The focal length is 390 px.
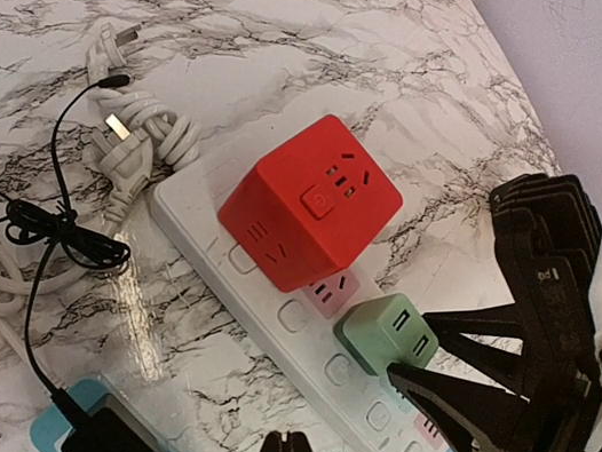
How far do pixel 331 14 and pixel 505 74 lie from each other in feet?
1.063

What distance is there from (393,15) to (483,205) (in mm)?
251

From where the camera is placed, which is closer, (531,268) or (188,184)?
(531,268)

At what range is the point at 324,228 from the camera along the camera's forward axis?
0.163 meters

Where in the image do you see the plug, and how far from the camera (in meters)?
(385, 331), 0.179 meters

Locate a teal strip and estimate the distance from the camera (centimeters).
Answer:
[53,428], 13.4 centimeters

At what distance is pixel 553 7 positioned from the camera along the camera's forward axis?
0.479 metres

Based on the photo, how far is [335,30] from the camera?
1.167 ft

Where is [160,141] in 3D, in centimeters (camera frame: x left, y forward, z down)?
(8.3, 21.7, -5.1)

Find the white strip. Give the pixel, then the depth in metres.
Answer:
(196, 211), 0.203 metres

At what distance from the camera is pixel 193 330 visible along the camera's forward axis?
21.1 centimetres

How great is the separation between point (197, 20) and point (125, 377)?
0.899ft

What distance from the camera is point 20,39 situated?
210 mm

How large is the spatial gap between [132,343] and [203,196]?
9.1 centimetres

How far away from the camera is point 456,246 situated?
331 millimetres

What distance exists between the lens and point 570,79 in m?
0.487

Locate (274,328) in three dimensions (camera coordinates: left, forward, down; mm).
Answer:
(14, 201, 55)

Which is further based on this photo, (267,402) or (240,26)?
(240,26)

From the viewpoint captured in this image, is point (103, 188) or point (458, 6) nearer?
point (103, 188)

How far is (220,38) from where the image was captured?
0.288m
